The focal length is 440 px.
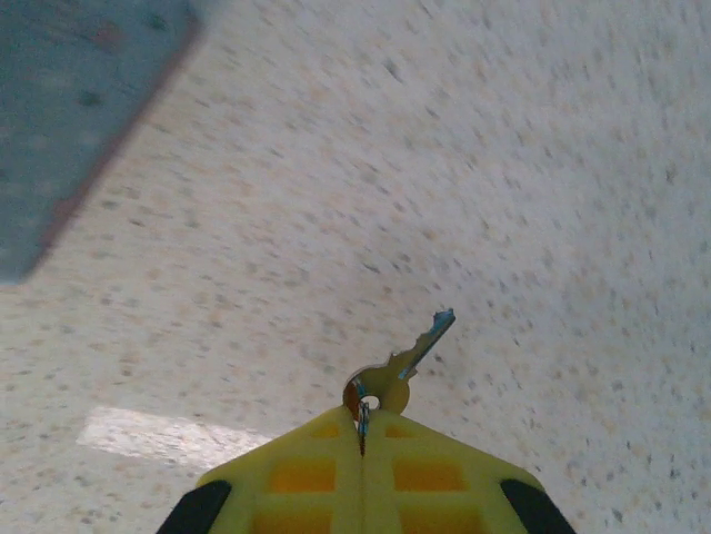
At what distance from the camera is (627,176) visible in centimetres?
14.3

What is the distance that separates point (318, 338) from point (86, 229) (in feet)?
0.307

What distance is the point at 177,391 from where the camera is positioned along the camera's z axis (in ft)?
0.512

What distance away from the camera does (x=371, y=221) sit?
0.150 meters

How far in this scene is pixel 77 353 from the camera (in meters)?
0.158

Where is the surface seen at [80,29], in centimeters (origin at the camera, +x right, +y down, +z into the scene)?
(-10.0, -8.7, 15.5)

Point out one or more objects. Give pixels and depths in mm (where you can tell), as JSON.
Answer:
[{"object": "tin", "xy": [78, 111], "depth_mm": 156}, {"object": "key", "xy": [406, 358]}]

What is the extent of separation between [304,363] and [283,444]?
0.255ft

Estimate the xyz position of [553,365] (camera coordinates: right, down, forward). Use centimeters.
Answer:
(6.7, 3.2, 14.7)

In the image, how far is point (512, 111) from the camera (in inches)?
5.73

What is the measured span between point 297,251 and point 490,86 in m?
0.086

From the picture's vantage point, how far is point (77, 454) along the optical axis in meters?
0.159

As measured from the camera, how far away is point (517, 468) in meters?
0.066

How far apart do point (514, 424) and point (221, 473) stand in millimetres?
113

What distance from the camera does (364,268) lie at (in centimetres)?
15.0
